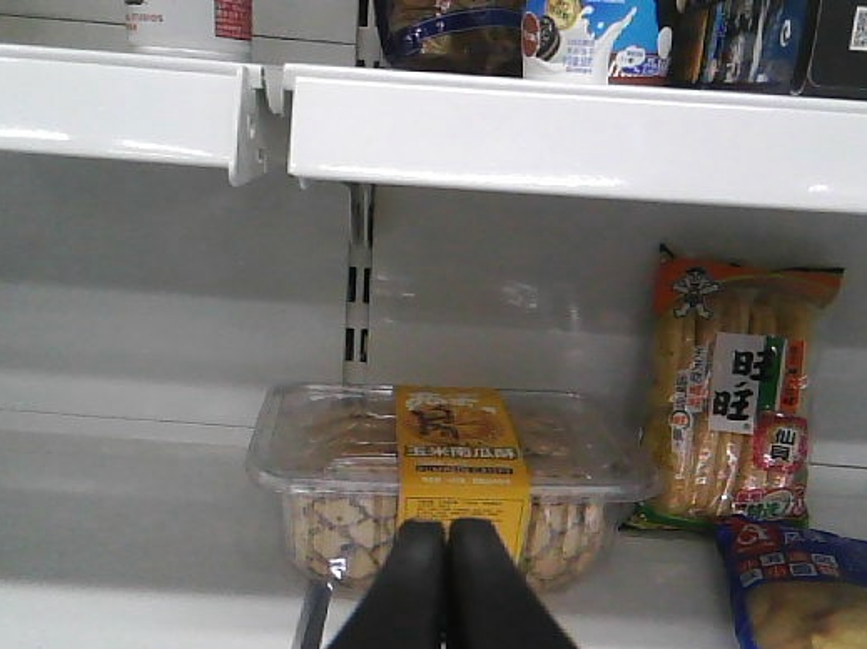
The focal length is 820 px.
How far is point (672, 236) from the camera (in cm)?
61.8
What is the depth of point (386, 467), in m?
0.463
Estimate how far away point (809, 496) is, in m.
0.666
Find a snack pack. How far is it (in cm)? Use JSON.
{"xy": [725, 432], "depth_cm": 58.3}
